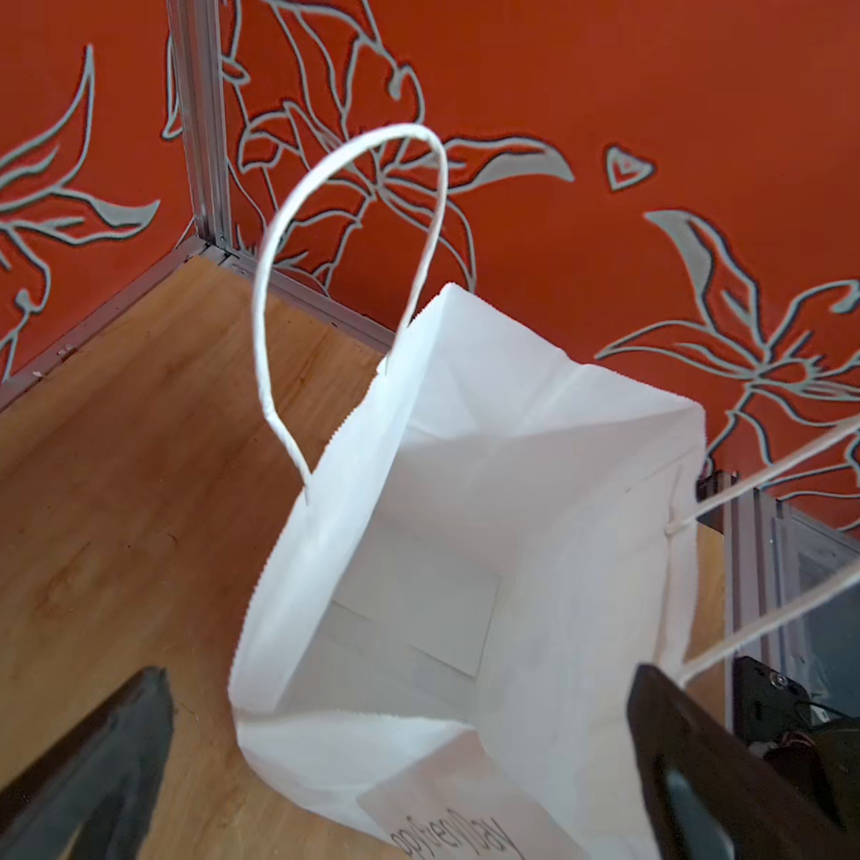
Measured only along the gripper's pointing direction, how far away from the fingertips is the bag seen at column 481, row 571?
28.8 cm
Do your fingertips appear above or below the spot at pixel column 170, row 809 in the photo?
above
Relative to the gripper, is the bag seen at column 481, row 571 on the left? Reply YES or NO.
NO
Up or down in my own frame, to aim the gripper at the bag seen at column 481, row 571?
down
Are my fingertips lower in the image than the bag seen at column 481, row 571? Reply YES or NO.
YES
